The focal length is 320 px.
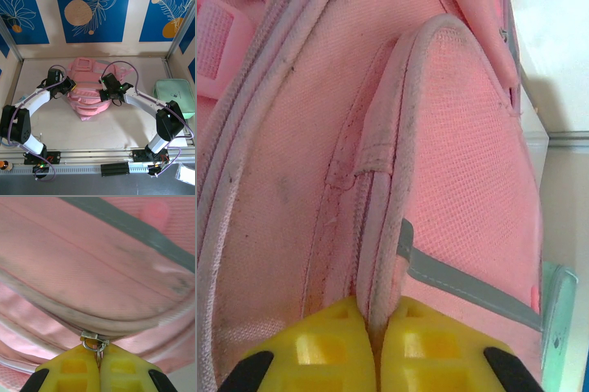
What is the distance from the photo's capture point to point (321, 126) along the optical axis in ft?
0.355

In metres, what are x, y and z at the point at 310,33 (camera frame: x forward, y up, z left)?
(0.099, 0.051, 0.026)

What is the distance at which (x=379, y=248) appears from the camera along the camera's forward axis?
8.4 centimetres

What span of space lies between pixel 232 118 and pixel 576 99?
682mm

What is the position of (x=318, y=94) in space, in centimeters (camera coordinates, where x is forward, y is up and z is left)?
(10.5, 3.4, 2.5)

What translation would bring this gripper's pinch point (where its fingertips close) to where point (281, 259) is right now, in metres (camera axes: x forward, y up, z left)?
(0.007, 0.014, 0.031)

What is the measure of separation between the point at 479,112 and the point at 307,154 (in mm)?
81

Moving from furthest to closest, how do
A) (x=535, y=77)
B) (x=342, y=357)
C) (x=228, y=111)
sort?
1. (x=535, y=77)
2. (x=228, y=111)
3. (x=342, y=357)

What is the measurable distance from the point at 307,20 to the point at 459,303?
0.116 meters

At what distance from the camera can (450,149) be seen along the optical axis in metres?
0.127

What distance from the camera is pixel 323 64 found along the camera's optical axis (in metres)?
0.105

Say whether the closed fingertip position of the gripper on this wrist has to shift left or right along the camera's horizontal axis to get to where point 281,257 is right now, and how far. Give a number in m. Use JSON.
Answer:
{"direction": "left", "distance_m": 0.031}

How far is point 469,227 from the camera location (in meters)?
0.139

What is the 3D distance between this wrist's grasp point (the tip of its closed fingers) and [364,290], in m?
0.015

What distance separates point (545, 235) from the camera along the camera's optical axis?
29.88 inches

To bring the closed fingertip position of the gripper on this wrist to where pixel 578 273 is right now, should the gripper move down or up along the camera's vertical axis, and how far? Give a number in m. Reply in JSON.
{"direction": "down", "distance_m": 0.132}

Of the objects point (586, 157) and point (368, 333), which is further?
point (586, 157)

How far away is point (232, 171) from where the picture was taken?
83 mm

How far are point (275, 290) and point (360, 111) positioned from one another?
0.068 m

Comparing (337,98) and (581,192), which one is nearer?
(337,98)

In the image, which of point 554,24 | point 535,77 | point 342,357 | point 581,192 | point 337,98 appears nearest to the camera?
point 342,357

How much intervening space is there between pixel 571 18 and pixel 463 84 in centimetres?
42.4

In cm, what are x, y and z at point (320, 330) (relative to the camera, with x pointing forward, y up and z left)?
(7.1, -3.0, 1.6)

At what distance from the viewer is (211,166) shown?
0.085 meters

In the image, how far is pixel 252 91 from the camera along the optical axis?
0.089 meters

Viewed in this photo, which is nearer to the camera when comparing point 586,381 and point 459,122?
point 459,122
